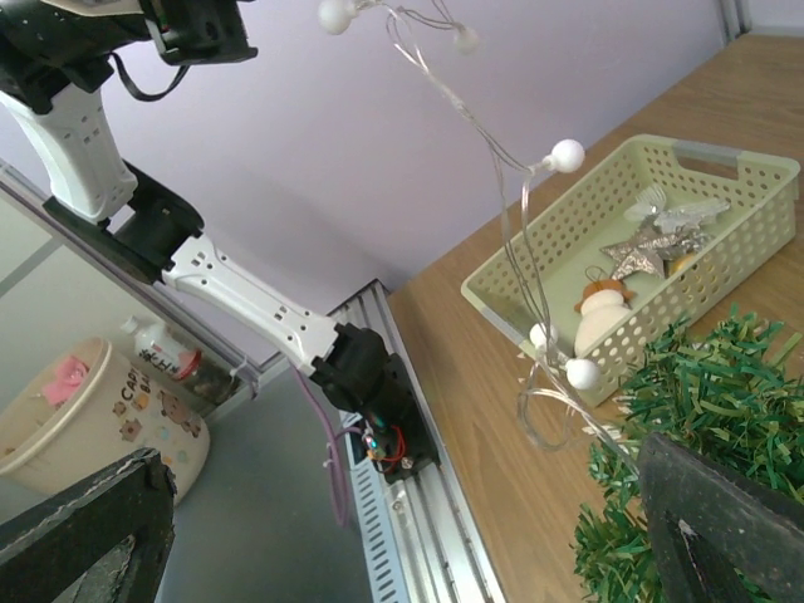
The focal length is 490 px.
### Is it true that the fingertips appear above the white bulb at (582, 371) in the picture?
No.

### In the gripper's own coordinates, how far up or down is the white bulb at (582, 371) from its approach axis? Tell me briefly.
It's 17.6 centimeters down in the gripper's frame.

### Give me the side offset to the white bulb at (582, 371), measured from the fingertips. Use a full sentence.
The left/right gap between the gripper fingers and the white bulb at (582, 371) measures 15.8 centimeters to the right.

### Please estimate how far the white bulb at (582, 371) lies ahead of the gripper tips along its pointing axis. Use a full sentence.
Only counting the approach direction, the white bulb at (582, 371) is forward of the fingertip plane by 29.4 centimeters.

